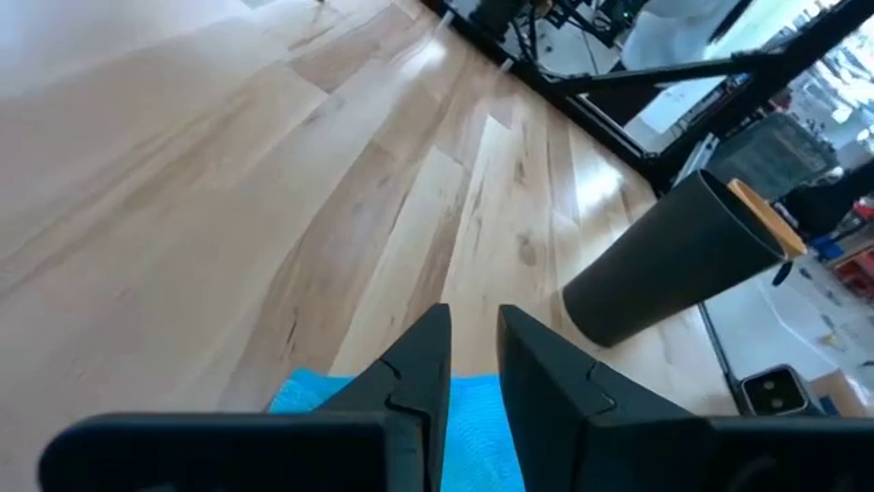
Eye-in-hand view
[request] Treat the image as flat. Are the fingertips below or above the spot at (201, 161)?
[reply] Below.
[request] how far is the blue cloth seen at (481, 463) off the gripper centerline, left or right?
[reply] Right: 0.9 cm.
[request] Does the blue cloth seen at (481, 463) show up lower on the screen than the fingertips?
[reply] Yes.
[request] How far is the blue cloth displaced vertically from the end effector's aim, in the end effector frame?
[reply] Down: 10.9 cm.
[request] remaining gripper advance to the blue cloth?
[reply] Around 6.3 cm.
